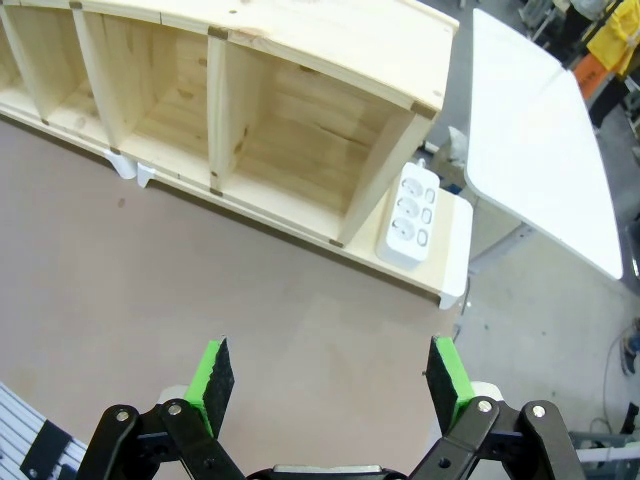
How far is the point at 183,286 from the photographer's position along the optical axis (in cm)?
50.1

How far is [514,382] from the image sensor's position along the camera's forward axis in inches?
60.01

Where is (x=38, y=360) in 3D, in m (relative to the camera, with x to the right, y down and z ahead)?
(-0.411, 0.165, 0.394)

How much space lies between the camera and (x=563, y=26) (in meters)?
2.78

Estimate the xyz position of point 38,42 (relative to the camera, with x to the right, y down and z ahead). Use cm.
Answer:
(-43.9, -31.8, 36.9)

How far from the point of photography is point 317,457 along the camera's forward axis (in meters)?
0.44

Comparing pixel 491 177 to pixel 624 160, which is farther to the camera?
pixel 624 160

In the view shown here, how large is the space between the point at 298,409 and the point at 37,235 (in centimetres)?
49.8

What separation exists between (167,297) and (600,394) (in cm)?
242.2

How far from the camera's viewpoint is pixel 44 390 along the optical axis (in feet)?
1.25

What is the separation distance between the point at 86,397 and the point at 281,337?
30.0 cm

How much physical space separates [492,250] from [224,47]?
1016 millimetres

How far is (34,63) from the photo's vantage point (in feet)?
1.27

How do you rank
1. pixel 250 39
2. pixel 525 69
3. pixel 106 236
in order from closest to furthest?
pixel 250 39, pixel 106 236, pixel 525 69

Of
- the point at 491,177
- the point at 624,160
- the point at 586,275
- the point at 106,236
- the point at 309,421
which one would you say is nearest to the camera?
the point at 309,421

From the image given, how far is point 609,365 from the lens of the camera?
174.5 cm

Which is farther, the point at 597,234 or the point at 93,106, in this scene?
the point at 597,234

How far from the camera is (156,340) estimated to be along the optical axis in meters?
0.46

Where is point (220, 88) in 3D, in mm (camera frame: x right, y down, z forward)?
(-102, -161, 335)

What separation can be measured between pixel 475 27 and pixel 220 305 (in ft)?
4.57

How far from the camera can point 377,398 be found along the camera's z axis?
50.0 centimetres

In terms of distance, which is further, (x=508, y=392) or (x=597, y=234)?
(x=508, y=392)

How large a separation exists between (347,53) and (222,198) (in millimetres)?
304
